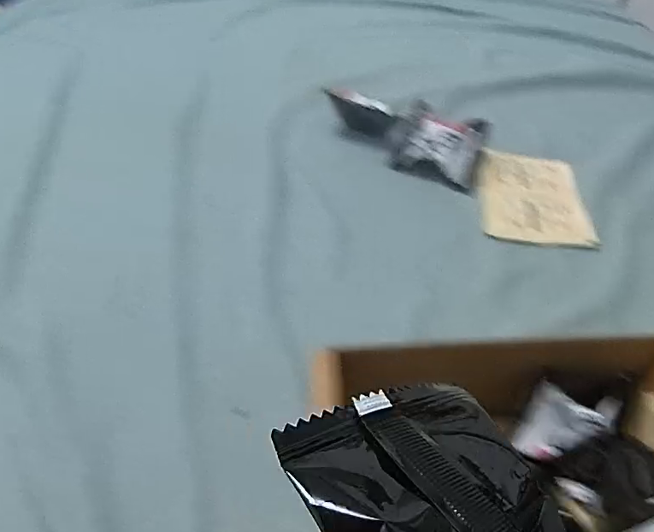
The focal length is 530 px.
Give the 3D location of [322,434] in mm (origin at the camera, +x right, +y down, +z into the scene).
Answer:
(-1, 30, 93)

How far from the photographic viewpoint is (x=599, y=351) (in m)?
0.20

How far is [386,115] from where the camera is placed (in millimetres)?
379

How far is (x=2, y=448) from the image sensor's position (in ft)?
0.78

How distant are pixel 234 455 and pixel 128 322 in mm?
104

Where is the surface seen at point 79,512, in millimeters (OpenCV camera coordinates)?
(-127, 108, 217)

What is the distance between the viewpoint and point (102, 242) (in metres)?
0.33

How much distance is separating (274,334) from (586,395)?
16.1cm

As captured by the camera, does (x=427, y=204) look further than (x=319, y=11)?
No

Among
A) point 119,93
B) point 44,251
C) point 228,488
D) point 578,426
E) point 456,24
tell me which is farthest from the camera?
point 456,24

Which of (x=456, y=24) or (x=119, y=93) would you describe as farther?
(x=456, y=24)

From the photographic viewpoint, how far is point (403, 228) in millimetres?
332

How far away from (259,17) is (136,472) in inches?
19.54

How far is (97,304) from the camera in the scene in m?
0.30

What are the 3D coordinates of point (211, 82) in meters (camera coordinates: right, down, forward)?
(-0.110, -0.168, 0.456)

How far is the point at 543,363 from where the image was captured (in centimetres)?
20.1

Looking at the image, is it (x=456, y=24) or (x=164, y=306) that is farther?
(x=456, y=24)

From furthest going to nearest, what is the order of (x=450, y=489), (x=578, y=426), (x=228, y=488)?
(x=228, y=488) → (x=578, y=426) → (x=450, y=489)

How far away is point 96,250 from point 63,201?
0.07 metres

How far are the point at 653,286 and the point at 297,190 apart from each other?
24.8 centimetres

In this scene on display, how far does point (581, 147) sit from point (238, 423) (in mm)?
346

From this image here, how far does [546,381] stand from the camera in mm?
206

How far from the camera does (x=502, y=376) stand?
205 mm
